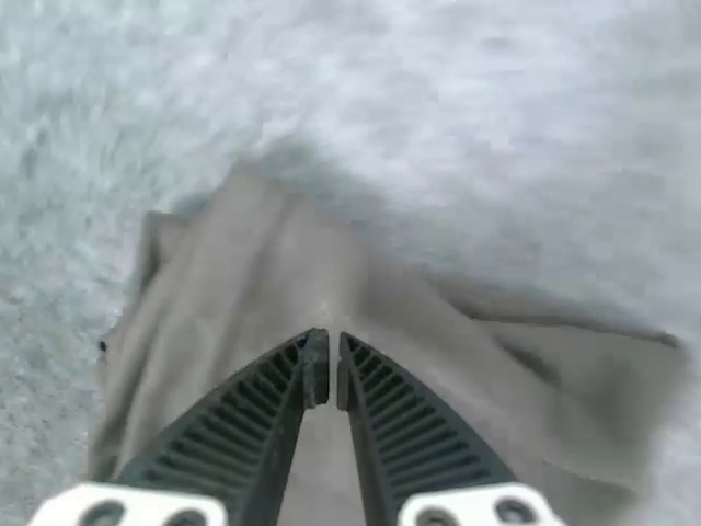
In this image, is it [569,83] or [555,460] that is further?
[555,460]

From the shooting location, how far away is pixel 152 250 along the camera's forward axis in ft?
0.503

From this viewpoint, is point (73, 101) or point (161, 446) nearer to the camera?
point (161, 446)

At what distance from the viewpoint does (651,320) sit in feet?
0.531

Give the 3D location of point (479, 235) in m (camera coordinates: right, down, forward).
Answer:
(0.037, -0.009, 0.153)

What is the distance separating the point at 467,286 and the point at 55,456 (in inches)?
6.22

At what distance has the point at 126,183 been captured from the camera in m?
0.148

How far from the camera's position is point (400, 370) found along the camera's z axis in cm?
11.4

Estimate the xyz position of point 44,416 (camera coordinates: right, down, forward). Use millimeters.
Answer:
(-110, 53, 172)

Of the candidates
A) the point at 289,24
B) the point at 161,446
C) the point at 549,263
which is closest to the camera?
the point at 161,446

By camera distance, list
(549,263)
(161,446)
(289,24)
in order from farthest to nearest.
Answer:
1. (549,263)
2. (289,24)
3. (161,446)

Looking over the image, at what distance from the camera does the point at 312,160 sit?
146mm

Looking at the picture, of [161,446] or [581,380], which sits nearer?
[161,446]

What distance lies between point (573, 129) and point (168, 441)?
0.131 meters

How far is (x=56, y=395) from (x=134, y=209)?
74mm

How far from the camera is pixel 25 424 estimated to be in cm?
17.3

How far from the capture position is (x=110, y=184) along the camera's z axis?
0.148 m

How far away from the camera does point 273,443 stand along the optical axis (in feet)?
0.308

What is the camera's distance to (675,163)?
147mm

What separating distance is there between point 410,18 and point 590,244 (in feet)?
0.284

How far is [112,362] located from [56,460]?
0.175ft

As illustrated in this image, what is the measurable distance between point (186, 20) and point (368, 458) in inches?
4.79

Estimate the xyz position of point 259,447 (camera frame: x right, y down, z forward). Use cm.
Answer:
(-1.9, 3.3, 9.0)
